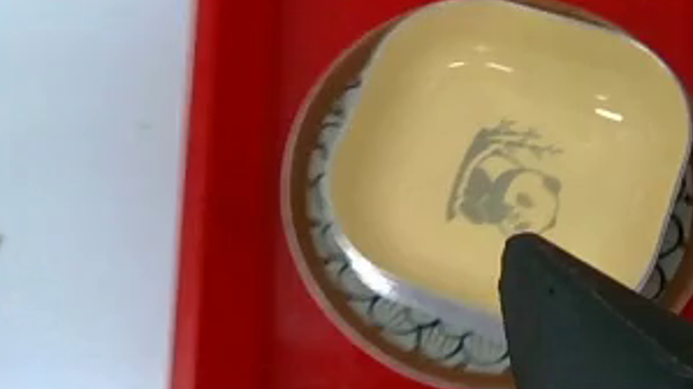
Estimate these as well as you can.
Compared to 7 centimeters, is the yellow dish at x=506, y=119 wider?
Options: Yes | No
Yes
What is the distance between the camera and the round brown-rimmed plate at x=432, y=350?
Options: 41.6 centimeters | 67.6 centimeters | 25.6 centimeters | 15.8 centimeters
41.6 centimeters
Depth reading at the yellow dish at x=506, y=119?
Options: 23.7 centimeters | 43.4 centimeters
43.4 centimeters
